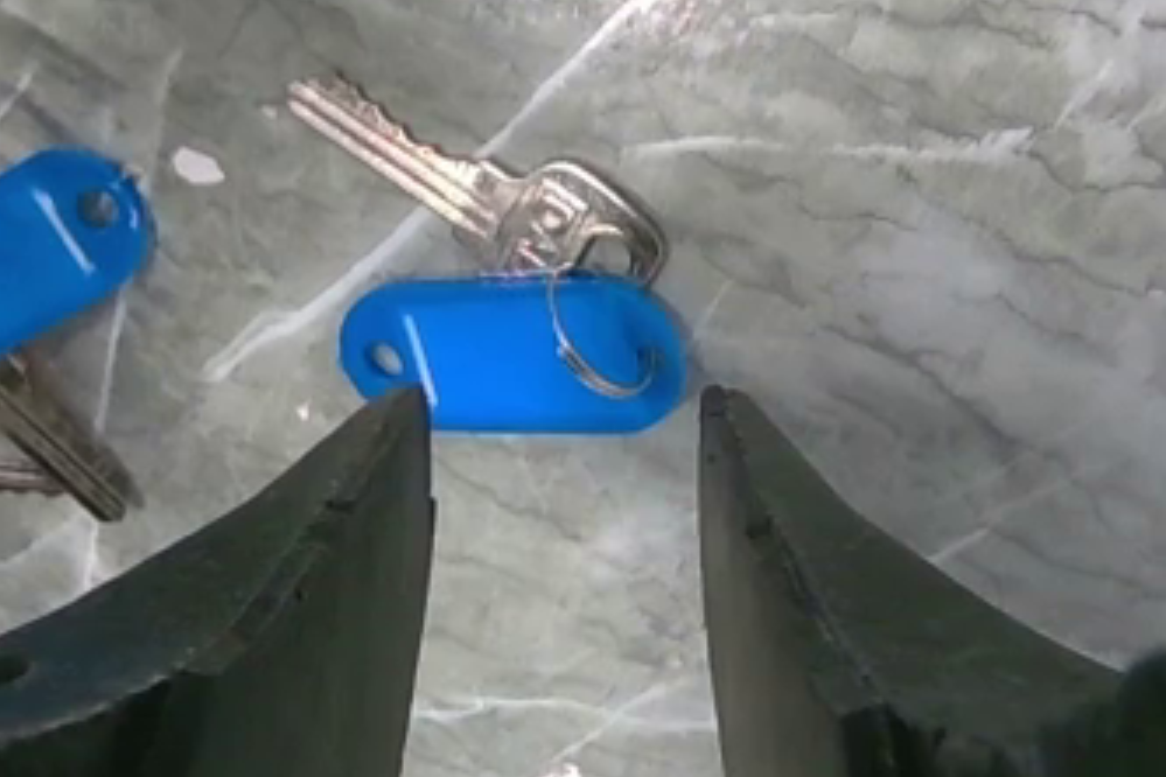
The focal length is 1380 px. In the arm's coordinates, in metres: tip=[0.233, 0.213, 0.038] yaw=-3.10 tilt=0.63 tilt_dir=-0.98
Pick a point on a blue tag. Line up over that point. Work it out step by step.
Blue tag: pixel (484, 344)
Going straight down, the gripper lands at: (627, 344)
Error right in the picture ≈ -0.018 m
Error up in the picture ≈ -0.002 m
Picture right, in the arm's axes = (cos(yaw), sin(yaw)) = (cos(-3.10), sin(-3.10)) = (-0.999, -0.042)
Picture up, in the arm's axes = (-sin(yaw), cos(yaw)) = (0.042, -0.999)
Move = error right * picture right + error up * picture up = -0.018 * (-0.999, -0.042) + (-0.002) * (0.042, -0.999) = (0.018, 0.003) m
Goal = tip + move = (0.233, 0.213) + (0.018, 0.003) = (0.251, 0.216) m
Distance to move = sqrt(0.018^2 + 0.003^2) = 0.018 m
Lined up to begin with (within 0.02 m)? 0.018 < 0.02, so yes
